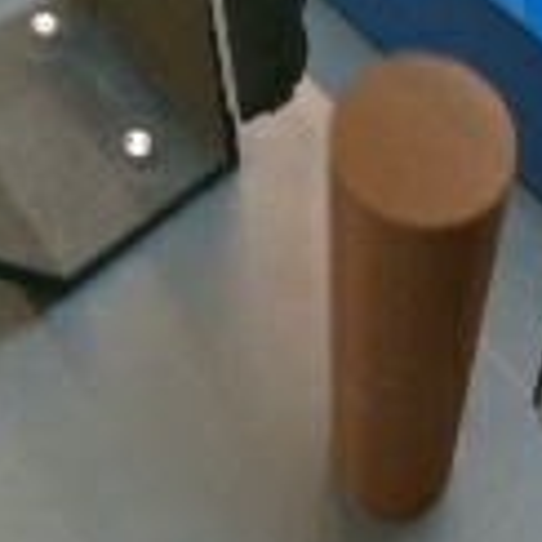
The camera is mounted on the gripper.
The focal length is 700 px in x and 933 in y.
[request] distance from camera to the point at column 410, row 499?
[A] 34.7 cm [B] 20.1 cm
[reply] [B] 20.1 cm
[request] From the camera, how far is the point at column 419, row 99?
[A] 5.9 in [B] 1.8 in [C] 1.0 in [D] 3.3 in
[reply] [A] 5.9 in
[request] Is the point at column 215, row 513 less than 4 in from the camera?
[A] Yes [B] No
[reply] [B] No
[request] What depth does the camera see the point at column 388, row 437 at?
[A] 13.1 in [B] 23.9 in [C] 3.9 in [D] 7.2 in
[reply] [D] 7.2 in
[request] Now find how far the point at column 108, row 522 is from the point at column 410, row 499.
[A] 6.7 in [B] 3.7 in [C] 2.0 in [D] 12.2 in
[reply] [B] 3.7 in
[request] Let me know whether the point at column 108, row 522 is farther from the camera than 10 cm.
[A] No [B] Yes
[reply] [B] Yes
